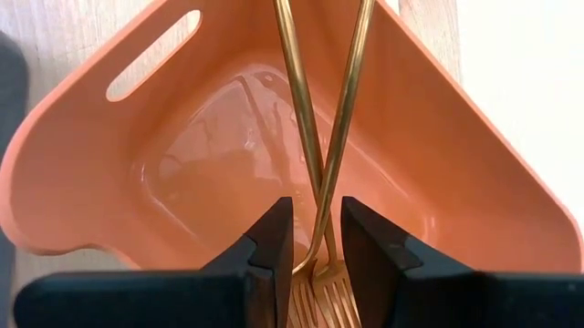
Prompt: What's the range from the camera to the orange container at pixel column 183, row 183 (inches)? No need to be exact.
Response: 7 inches or so.

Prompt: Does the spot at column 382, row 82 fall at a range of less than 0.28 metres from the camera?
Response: yep

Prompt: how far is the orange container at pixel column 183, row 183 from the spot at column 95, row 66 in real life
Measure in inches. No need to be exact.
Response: Approximately 3 inches.

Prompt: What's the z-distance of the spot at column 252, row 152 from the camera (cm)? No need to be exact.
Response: About 18 centimetres from the camera.

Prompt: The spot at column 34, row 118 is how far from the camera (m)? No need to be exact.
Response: About 0.09 metres from the camera.

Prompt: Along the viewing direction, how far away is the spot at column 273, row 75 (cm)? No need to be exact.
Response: I'd say 18 centimetres.

